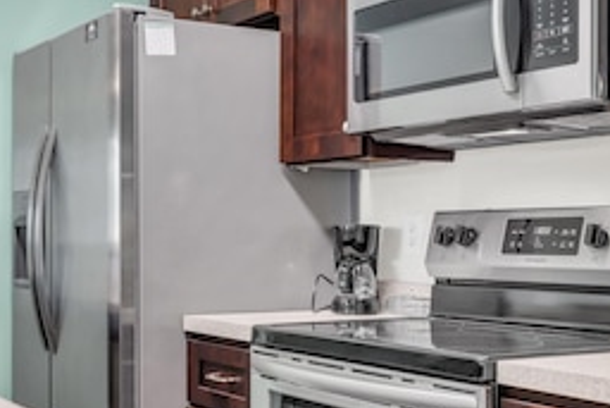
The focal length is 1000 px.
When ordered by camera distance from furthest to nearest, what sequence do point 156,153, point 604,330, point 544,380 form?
point 156,153 > point 604,330 > point 544,380

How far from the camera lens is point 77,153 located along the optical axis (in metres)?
2.95

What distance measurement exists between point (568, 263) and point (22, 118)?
73.4 inches

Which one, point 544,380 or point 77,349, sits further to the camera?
point 77,349

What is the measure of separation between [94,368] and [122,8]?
1.03m

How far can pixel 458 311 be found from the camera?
2684 millimetres

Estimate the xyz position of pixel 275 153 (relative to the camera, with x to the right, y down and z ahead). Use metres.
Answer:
(-0.09, -0.15, 3.02)

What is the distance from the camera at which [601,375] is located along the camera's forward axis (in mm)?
1732

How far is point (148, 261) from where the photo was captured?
273 cm

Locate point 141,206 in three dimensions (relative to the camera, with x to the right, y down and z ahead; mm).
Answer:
(-450, 6, 2719)

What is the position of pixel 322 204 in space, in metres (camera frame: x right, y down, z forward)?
(0.05, 0.00, 3.13)

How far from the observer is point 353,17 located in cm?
267

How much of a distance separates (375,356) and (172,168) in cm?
92

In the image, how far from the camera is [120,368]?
271 centimetres

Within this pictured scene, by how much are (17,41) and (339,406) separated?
191 cm

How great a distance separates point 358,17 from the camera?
2.66 meters

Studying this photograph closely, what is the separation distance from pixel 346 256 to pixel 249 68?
631 mm

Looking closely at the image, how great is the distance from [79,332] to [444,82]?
4.22 feet

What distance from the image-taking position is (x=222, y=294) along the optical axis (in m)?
2.88

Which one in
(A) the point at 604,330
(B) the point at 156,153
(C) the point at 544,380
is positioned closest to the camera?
(C) the point at 544,380

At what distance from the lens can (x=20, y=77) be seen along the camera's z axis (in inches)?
132

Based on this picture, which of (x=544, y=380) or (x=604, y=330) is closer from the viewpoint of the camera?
(x=544, y=380)

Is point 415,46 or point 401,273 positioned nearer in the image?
point 415,46
